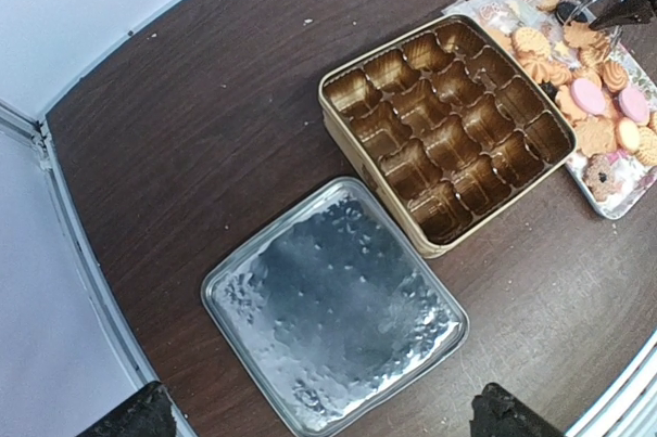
**if the hand moves 40 centimetres straight ahead, does it still fall short of the tin lid seen at (329, 307)**
No

**What is the forward (approach-axis) distance from the jaw tips to the gold tin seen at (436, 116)? Round it. Say it as you would aloud.**
Twenty-seven centimetres

**How far to the left or right of where the gripper is pointing is the gold tin? Round it. Say it as you would aloud.**
Right by ten centimetres

